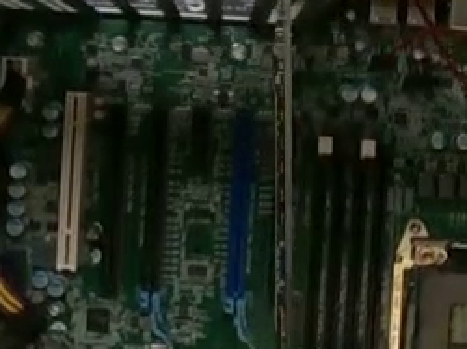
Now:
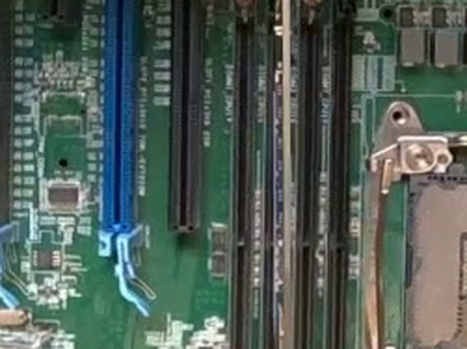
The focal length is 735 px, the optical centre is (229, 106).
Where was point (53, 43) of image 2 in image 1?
[194, 172]
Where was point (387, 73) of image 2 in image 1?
[408, 200]
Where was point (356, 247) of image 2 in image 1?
[384, 311]
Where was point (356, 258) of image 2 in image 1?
[383, 318]
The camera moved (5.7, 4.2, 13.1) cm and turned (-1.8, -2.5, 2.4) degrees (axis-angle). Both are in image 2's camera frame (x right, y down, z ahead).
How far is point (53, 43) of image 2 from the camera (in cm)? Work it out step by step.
Match in image 1: (194, 172)
Lens distortion: small
Corrected for the turn = (194, 172) rotated by (1.8, 2.5, -2.4) degrees = (228, 149)
Shift in x = 228 - 53 = 175 px
Pixels from centre = 228 - 229 = -1 px
Depth = (focal length × move right - pixels from centre × move ahead) / shift = (735 × 5.7 - (-1) × 13.1) / 175 = (4189.5 - (-13.1)) / 175 = 4202.6 / 175 = 24.0 cm
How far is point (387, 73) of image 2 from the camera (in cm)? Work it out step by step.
Match in image 1: (408, 200)
Lens distortion: small
Corrected for the turn = (408, 200) rotated by (1.8, 2.5, -2.4) degrees = (445, 169)
Shift in y = 169 - 73 = 96 px
Pixels from centre = 169 - 106 = 63 px
Depth = (focal length × move down - pixels from centre × move ahead) / shift = (735 × 4.2 - 63 × 13.1) / 96 = (3087 - 825.3) / 96 = 2261.7 / 96 = 23.6 cm
